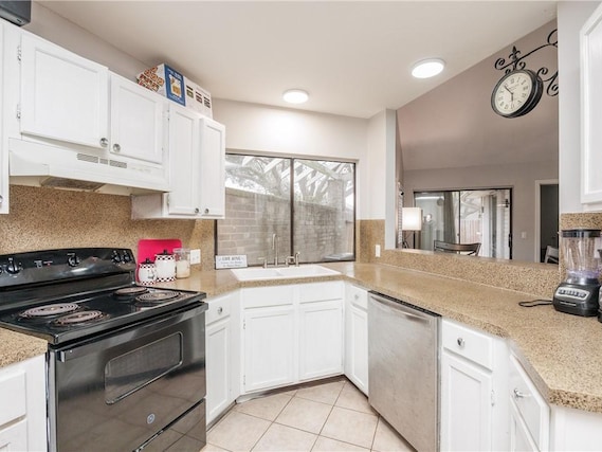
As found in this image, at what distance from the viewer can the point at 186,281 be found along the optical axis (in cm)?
214

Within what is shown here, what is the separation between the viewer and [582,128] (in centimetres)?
117

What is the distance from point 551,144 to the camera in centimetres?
459

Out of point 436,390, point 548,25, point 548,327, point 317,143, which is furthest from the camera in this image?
point 317,143

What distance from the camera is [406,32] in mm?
1745

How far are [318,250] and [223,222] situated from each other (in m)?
1.03

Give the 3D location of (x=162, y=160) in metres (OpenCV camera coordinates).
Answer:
(-0.87, -0.41, 1.90)

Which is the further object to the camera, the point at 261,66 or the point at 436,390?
the point at 261,66

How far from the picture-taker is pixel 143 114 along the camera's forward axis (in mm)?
1784

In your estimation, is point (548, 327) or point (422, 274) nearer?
point (548, 327)

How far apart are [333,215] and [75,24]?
2480mm

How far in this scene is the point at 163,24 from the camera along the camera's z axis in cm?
170

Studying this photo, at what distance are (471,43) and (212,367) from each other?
2577 millimetres

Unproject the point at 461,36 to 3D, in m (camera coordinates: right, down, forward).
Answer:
(0.97, -1.14, 1.78)

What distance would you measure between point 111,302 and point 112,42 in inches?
62.2

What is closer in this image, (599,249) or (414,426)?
(599,249)

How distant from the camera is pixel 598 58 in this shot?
1.09 meters

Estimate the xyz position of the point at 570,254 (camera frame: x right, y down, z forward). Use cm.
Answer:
(130, 14, 143)

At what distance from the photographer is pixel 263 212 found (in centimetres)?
295

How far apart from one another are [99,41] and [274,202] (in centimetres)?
175

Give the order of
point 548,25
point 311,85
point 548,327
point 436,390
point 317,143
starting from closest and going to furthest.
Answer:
1. point 548,327
2. point 436,390
3. point 548,25
4. point 311,85
5. point 317,143

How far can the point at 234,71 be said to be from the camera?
220 cm

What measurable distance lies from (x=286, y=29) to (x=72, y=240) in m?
1.71
